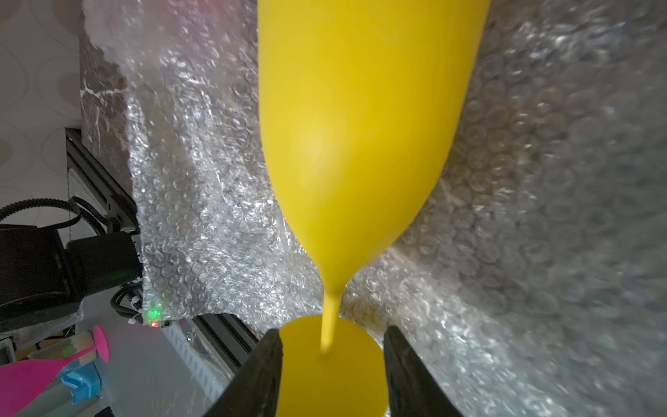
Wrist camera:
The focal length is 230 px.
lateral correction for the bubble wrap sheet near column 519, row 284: right
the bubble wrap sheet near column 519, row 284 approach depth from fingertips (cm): 2.4
